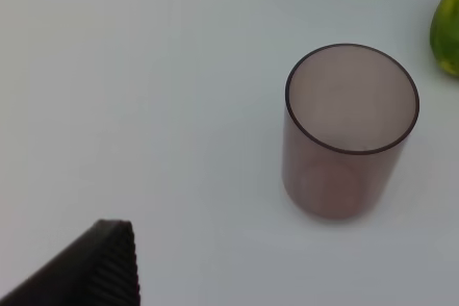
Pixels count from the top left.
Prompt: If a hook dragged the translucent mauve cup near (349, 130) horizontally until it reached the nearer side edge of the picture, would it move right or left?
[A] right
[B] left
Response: A

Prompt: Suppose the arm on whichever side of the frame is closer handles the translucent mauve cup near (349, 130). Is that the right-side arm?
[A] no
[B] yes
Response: B

